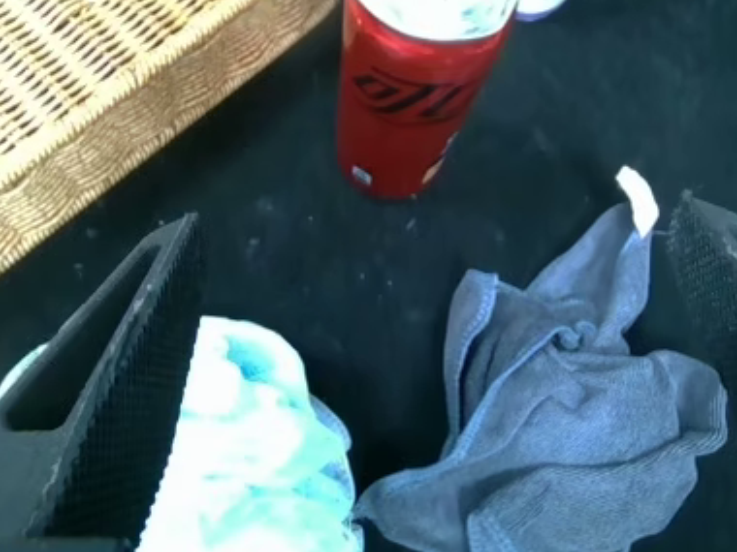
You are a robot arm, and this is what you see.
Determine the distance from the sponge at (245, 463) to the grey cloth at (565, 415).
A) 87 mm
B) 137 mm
B
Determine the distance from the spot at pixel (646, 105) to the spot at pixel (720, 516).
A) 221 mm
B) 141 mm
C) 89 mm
A
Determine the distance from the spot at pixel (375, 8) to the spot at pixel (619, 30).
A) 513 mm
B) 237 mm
B
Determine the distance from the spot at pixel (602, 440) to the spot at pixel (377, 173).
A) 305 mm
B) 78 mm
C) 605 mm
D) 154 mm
D
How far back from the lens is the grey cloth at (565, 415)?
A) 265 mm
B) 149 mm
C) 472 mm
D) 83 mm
A
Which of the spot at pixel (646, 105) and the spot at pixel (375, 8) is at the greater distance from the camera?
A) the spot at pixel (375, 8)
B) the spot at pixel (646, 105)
B
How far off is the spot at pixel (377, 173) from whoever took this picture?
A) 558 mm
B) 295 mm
B
